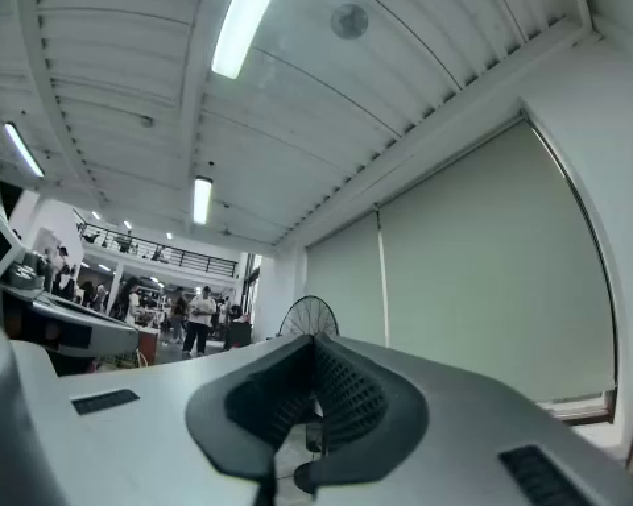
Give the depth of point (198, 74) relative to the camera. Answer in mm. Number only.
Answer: 1075
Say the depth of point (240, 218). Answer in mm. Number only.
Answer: 3583
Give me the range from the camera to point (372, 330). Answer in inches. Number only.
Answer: 84.5
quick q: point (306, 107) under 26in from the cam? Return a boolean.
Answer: false
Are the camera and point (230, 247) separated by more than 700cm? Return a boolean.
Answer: false
